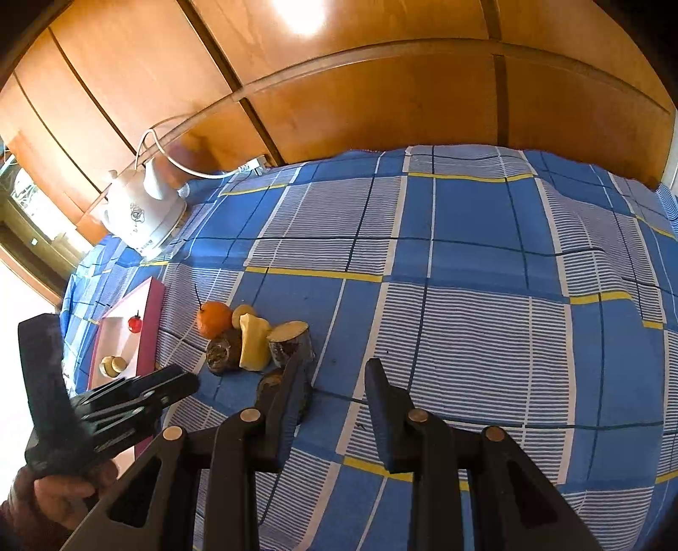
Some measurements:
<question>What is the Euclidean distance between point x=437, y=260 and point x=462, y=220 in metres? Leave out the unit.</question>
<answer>0.058</answer>
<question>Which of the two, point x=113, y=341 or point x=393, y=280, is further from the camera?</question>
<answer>point x=113, y=341</answer>
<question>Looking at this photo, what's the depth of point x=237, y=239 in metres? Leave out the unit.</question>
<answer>0.334</answer>
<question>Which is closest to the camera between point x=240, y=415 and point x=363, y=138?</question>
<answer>point x=240, y=415</answer>
